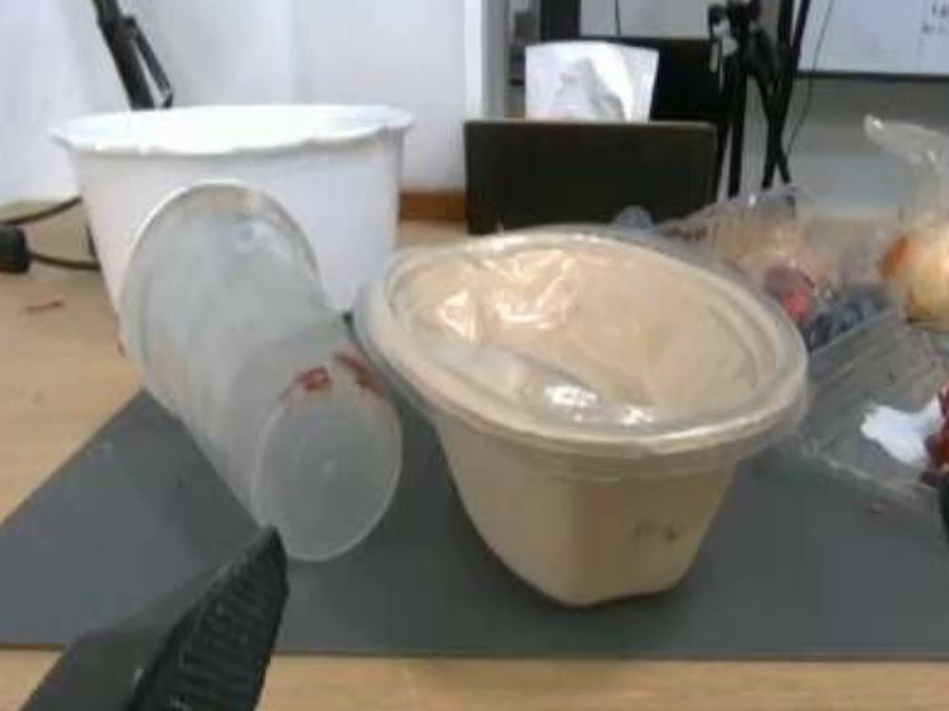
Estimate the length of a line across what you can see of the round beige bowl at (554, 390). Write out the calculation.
Real span ≈ 13.4 cm
Endpoints: (466, 511), (659, 248)
Span in the image = √((659 − 466)² + (511 − 248)²) = 326 px
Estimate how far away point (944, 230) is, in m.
0.526
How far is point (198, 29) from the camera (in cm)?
79.2
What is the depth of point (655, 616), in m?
0.290
